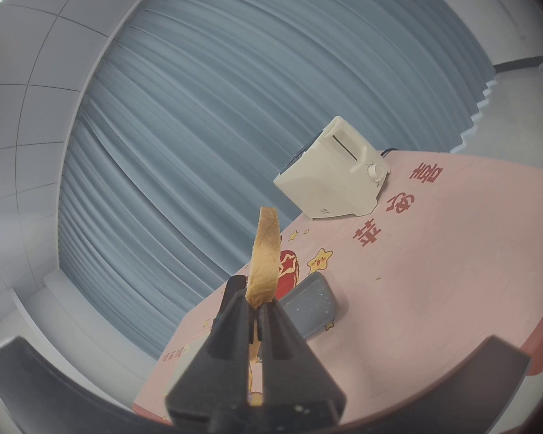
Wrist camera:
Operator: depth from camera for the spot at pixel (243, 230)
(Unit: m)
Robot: approximately 1.104 meters
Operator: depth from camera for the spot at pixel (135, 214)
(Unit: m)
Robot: approximately 1.138 meters
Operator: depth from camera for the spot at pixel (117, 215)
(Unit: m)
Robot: approximately 1.162 meters
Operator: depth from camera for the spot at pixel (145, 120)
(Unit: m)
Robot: approximately 0.848 meters
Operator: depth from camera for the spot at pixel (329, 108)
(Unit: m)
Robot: approximately 0.784 meters
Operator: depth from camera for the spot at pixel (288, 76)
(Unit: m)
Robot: approximately 0.734 meters
